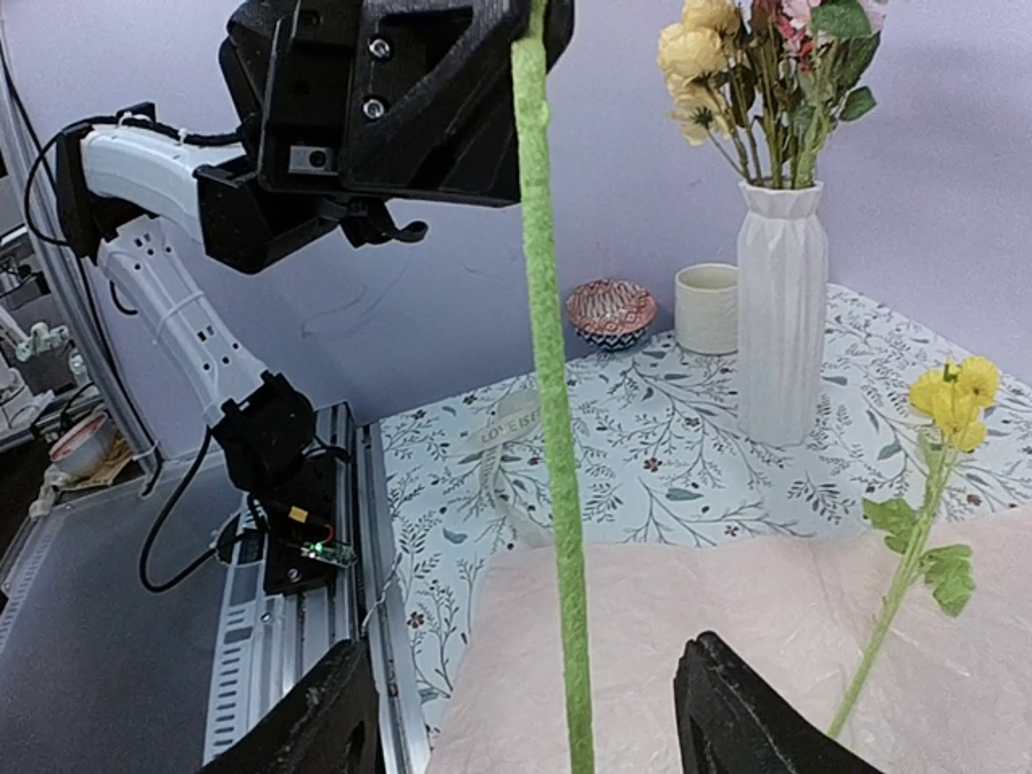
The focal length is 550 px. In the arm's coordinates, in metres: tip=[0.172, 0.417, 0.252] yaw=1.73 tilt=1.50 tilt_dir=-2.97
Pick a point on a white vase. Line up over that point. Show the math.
White vase: pixel (782, 241)
Where the gripper would land: below the picture
Gap right in the picture ~ 0.201 m
Gap up in the picture ~ 0.330 m
Picture right, in the arm's axes = (cos(yaw), sin(yaw)) = (cos(1.73), sin(1.73)) = (-0.159, 0.987)
Picture up, in the arm's axes = (-sin(yaw), cos(yaw)) = (-0.987, -0.159)
Move = gap right * picture right + gap up * picture up = 0.201 * (-0.159, 0.987) + 0.330 * (-0.987, -0.159) = (-0.358, 0.146) m
Goal = tip + move = (0.172, 0.417) + (-0.358, 0.146) = (-0.186, 0.563) m
Length of the move = sqrt((-0.358)**2 + 0.146**2) = 0.387 m
Lined up already (within 0.02 m)? 0.387 >= 0.02, so no
